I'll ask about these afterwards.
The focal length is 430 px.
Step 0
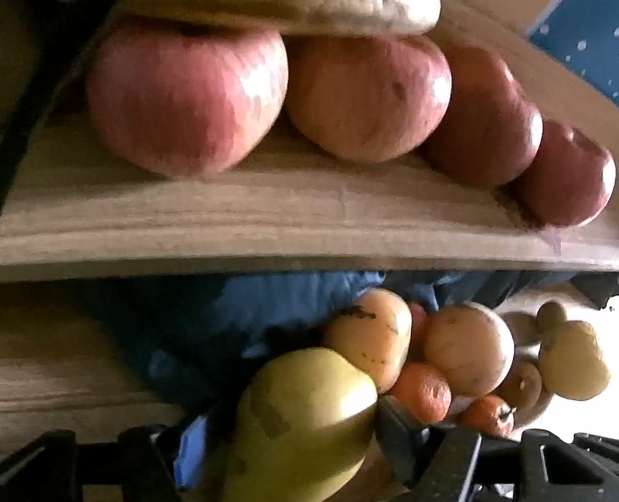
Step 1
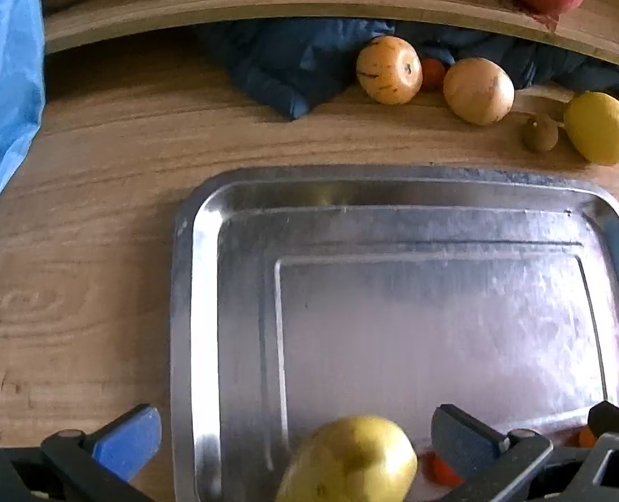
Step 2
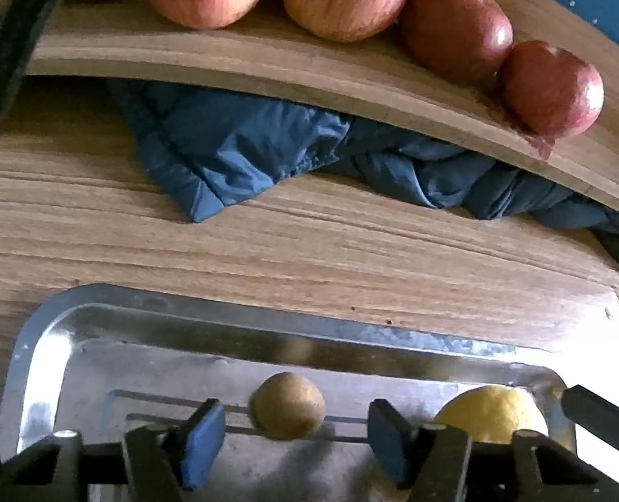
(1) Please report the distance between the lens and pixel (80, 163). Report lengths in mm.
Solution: 214 mm.
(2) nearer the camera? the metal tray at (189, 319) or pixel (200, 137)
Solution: The metal tray at (189, 319).
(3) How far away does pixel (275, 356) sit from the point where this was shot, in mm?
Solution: 184 mm.
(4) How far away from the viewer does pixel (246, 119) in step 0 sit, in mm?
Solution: 114 mm.
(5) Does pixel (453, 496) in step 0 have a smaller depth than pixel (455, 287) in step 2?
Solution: Yep.
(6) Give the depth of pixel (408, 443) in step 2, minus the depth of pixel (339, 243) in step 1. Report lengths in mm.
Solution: -138 mm.
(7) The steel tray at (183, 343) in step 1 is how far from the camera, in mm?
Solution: 193 mm.
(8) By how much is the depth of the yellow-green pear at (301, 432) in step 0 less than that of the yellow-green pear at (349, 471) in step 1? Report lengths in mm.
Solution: 22 mm.
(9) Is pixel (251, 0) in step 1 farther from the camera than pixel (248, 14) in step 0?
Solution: Yep.
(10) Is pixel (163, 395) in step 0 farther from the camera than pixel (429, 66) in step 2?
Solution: Nope.
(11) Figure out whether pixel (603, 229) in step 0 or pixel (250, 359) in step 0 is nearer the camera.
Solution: Pixel (250, 359) in step 0.
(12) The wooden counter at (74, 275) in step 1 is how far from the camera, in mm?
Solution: 219 mm.
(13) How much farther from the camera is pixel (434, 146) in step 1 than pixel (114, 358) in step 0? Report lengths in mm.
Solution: 111 mm.
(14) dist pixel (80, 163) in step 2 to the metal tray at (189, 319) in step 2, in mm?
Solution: 122 mm.
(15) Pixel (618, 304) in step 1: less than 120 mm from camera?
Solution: Nope.
